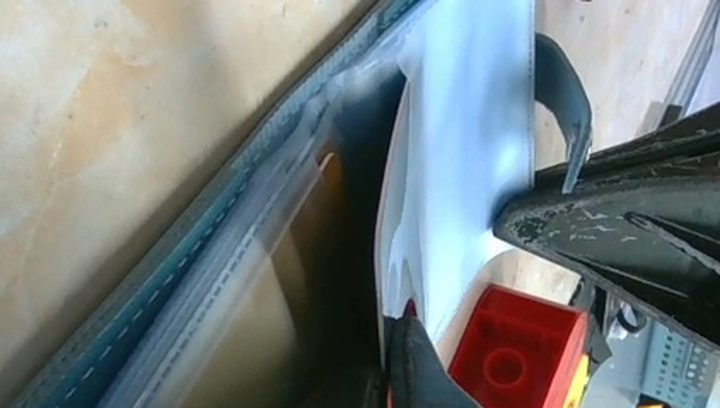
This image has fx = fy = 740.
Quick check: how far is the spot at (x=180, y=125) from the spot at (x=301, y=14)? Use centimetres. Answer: Around 3.1 centimetres.
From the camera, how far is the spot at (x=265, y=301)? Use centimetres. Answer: It's about 11.7 centimetres away.
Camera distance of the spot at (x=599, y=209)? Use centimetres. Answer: Its depth is about 19.8 centimetres.
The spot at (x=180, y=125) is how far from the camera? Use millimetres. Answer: I'd say 100 millimetres.
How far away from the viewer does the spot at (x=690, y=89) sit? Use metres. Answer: It's 0.659 metres away.
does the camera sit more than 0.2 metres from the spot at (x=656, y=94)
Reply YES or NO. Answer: YES.
